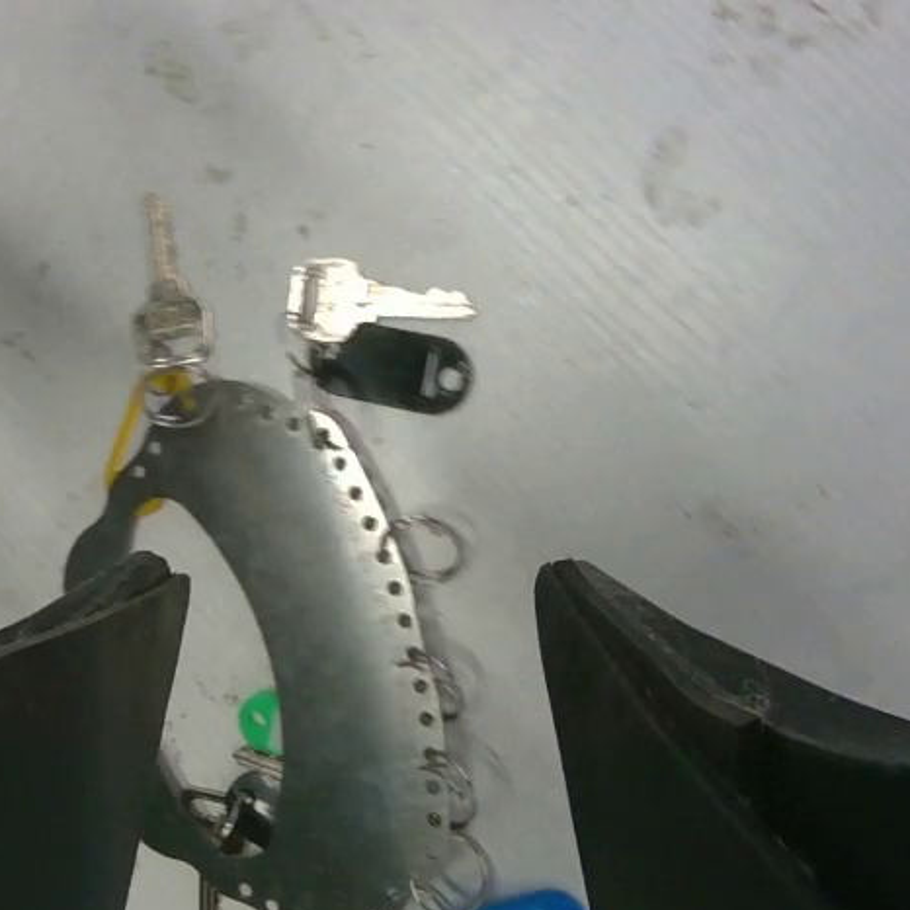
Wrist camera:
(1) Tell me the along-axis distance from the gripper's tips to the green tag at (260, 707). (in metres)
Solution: 0.031 m or so.
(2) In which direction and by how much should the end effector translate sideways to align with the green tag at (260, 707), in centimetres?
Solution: About 3.2 cm to the left, I think.
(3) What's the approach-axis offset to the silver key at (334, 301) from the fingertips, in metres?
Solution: About 0.113 m along the axis.
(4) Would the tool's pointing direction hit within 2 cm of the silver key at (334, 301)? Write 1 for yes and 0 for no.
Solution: 0
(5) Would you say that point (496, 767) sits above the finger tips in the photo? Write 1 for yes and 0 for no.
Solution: 0.
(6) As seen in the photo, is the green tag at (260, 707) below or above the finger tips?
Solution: In the photo, the green tag at (260, 707) is below the finger tips.
